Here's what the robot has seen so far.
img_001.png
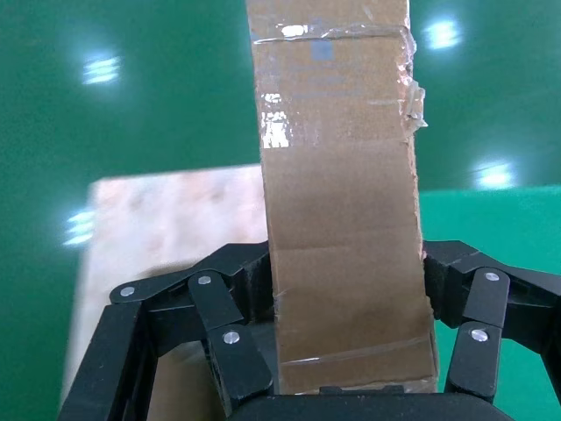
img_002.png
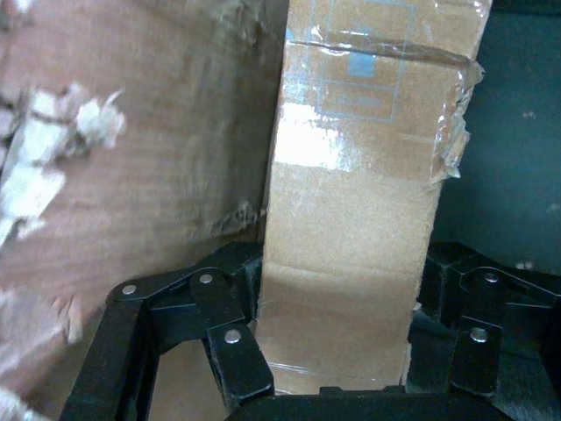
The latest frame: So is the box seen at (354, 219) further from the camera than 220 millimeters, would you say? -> No.
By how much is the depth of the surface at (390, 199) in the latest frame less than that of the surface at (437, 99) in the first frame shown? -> 511 millimeters.
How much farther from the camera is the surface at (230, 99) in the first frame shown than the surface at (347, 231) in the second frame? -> 543 millimeters.
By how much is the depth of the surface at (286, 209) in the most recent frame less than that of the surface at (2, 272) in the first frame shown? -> 508 millimeters.
